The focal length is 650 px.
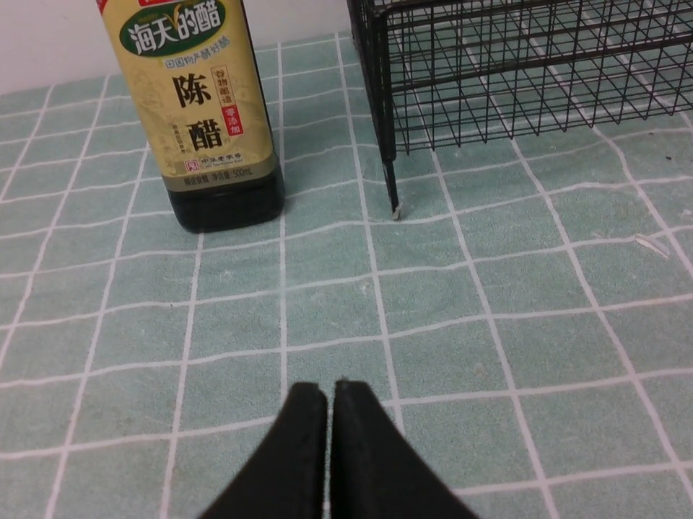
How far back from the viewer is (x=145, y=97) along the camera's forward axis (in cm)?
30.9

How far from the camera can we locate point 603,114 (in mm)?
414

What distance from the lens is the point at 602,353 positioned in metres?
0.28

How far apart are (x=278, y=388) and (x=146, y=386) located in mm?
60

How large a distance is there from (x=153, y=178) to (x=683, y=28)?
386 mm

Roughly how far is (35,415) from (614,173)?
1.053ft

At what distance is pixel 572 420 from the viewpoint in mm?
259

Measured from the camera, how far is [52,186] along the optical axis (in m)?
0.42

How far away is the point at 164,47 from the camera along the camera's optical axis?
11.53 inches

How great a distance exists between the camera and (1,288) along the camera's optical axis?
13.73 inches

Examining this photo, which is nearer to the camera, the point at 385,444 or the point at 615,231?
the point at 385,444

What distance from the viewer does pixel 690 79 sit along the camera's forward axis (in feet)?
1.42

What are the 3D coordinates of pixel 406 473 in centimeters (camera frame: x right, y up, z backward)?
(0.8, -2.7, -8.4)

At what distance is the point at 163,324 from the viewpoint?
31.8cm

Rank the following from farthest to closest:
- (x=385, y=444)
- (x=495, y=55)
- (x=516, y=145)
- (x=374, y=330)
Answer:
(x=495, y=55) > (x=516, y=145) > (x=374, y=330) > (x=385, y=444)

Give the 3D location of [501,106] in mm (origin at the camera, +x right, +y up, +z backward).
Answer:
(99, 99, -427)

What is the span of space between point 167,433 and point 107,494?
0.03 m

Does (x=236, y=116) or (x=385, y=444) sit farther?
(x=236, y=116)

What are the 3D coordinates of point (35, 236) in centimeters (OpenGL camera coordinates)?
(-18.6, 1.4, -38.2)

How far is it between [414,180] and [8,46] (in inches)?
14.03

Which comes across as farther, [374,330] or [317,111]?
[317,111]

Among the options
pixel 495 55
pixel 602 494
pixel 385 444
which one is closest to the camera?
pixel 385 444
